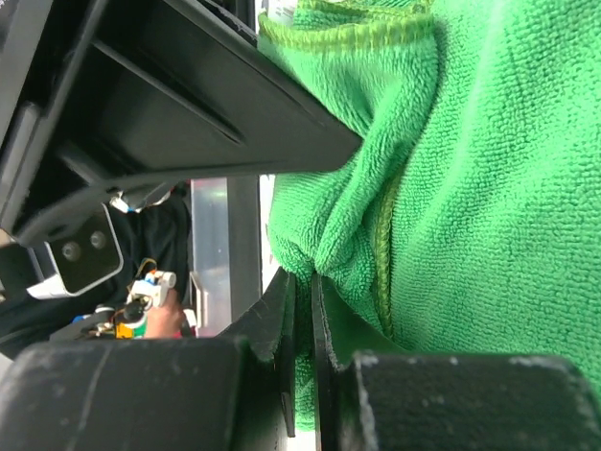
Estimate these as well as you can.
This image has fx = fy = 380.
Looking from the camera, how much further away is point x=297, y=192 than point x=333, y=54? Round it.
2 centimeters.
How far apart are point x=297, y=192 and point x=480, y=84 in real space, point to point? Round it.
6 centimeters.
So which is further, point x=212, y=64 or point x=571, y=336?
Point x=212, y=64.
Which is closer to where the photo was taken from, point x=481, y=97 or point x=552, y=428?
Point x=552, y=428.
